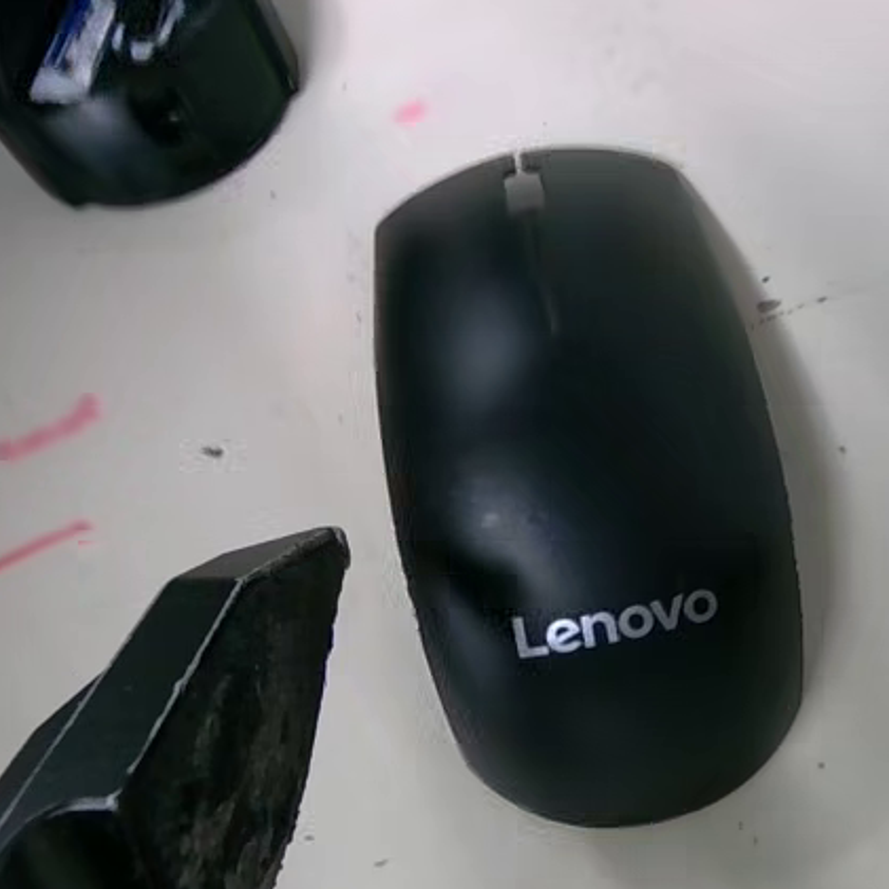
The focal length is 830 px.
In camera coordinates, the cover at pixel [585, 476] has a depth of 0.12 metres.
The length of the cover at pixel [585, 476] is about 0.12 metres.
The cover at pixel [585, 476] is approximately 0.06 metres in width.
